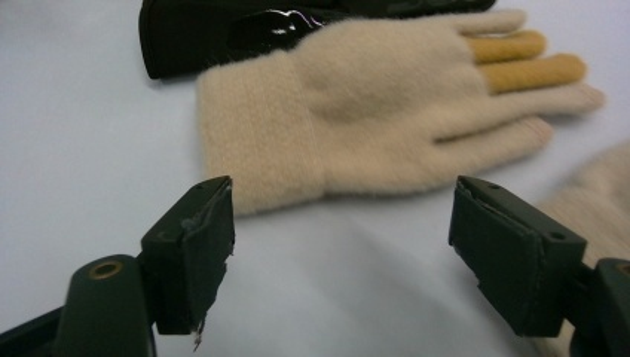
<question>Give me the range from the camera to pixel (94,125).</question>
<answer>7.0 in</answer>
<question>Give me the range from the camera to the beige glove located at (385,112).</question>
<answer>5.9 in</answer>
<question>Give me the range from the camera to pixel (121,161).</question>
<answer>6.5 in</answer>
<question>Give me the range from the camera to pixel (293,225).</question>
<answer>5.7 in</answer>
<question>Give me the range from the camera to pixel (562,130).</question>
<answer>6.6 in</answer>
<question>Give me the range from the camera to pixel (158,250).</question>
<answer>2.6 in</answer>
